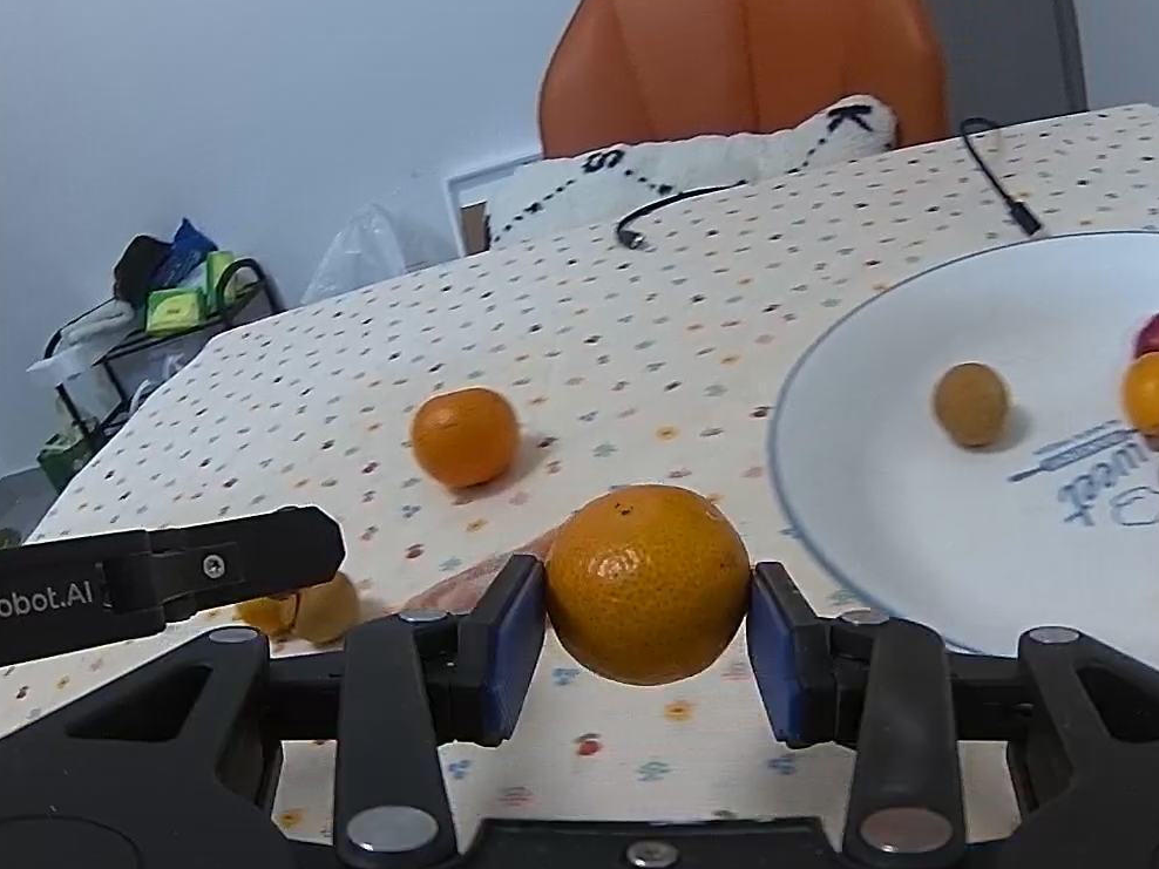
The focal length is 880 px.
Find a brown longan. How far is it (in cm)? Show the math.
Position in the image: (970, 405)
Edge pixels: (945, 433), (1001, 377)
Apparent span = sqrt((1001 - 945)**2 + (433 - 377)**2) = 79 px
Physical span ~ 2.5 cm
Depth = focal length * physical span / apparent span = 880 * 2.5 / 79 = 27.8 cm
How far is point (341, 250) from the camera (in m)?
1.643
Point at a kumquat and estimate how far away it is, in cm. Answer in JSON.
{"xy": [1156, 391], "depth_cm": 23.6}
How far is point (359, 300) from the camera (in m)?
0.594
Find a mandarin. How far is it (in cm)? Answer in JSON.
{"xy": [648, 583], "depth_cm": 12.3}
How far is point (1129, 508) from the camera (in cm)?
22.4
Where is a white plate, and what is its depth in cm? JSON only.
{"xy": [815, 358], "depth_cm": 28.2}
